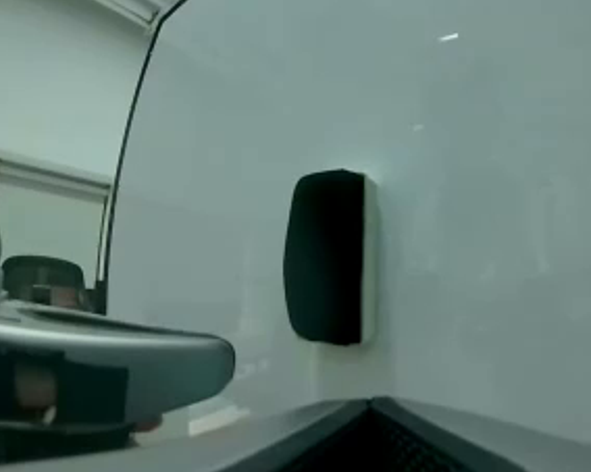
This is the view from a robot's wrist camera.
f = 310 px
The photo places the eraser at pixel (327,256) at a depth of 7.5 in.
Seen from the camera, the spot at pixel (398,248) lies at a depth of 7.3 in.
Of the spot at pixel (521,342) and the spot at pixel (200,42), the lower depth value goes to the spot at pixel (521,342).
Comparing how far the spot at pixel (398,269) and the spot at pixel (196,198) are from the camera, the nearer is the spot at pixel (398,269).
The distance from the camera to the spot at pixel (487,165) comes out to 6.2 in.
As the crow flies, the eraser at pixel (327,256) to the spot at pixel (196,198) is 8.4 in.
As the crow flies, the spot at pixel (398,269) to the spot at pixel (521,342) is 3.3 in.
